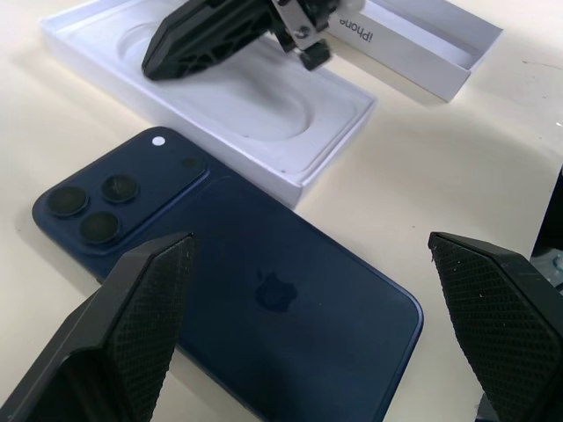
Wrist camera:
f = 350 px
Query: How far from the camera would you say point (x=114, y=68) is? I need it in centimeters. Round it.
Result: 19cm.
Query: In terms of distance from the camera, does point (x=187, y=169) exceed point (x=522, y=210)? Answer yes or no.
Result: No.
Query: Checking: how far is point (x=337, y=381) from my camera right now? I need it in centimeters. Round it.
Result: 13cm.
